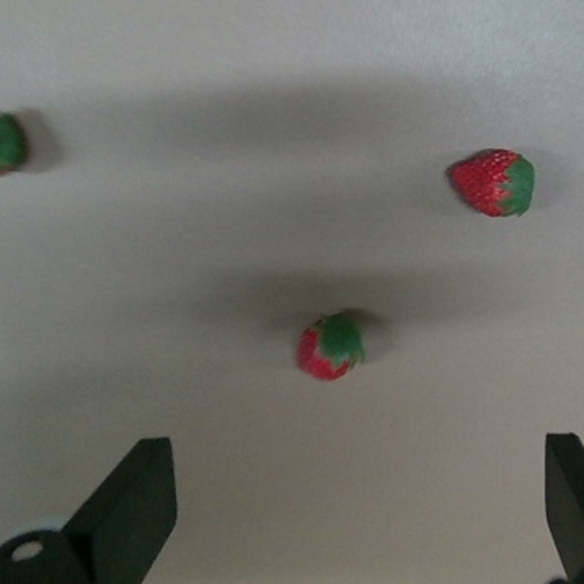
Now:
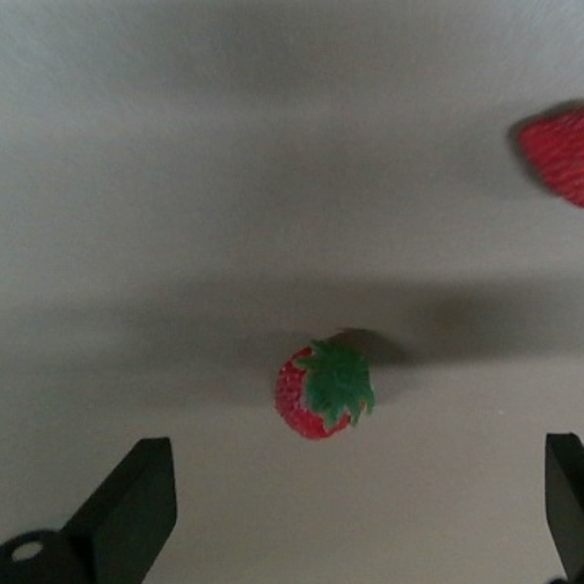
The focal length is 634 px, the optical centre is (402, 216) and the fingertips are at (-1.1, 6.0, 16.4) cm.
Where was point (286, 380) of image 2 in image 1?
[305, 339]
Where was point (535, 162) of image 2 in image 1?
[461, 189]
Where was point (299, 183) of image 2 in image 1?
[309, 208]
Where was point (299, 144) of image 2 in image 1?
[308, 183]
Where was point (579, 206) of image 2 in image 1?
[490, 215]
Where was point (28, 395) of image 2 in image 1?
[123, 365]
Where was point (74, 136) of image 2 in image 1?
[162, 183]
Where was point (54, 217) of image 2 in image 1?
[146, 238]
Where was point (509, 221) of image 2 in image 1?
[448, 228]
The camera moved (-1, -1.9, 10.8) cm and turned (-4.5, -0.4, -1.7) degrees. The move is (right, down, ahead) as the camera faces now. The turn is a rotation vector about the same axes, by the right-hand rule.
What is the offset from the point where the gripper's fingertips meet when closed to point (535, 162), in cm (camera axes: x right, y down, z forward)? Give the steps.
Match in image 1: (461, 189)
Lens distortion: small
Corrected for the turn = (461, 189) rotated by (4.5, 0.4, 1.7) degrees = (467, 141)
Shift in x = 467 - 535 = -68 px
Pixels from centre = 467 - 402 = 65 px
Depth = (focal length * move right - pixels from centre * move ahead) / shift = (634 * (-1) - 65 * 10.8) / (-68) = (-634 - 702) / (-68) = -1336 / (-68) = 19.6 cm
Right of the camera = (x - centre x) * depth / focal length = (535 - 402) * 19.6 / 634 = 4.1 cm
Down from the camera = (y - centre y) * depth / focal length = (162 - 216) * 19.6 / 634 = -1.7 cm
From the fingertips = (right, down, depth) - fingertips = (4.1, -1.7, 19.6) - (-1.1, 6.0, 16.4) = (5.2, -7.7, 3.2) cm
If I closed now, would that point be between the fingertips? no
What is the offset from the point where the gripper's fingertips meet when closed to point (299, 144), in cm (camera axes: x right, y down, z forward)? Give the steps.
Match in image 1: (308, 183)
Lens distortion: small
Corrected for the turn = (308, 183) rotated by (4.5, 0.4, 1.7) degrees = (314, 130)
Shift in x = 314 - 299 = 15 px
Pixels from centre = 314 - 402 = -88 px
Depth = (focal length * move right - pixels from centre * move ahead) / shift = (634 * (-1) - (-88) * 10.8) / 15 = (-634 - (-950.4)) / 15 = 316.4 / 15 = 21.1 cm
Right of the camera = (x - centre x) * depth / focal length = (299 - 402) * 21.1 / 634 = -3.4 cm
Down from the camera = (y - centre y) * depth / focal length = (144 - 216) * 21.1 / 634 = -2.4 cm
From the fingertips = (right, down, depth) - fingertips = (-3.4, -2.4, 21.1) - (-1.1, 6.0, 16.4) = (-2.3, -8.4, 4.7) cm
If I closed now, would that point be between the fingertips? no
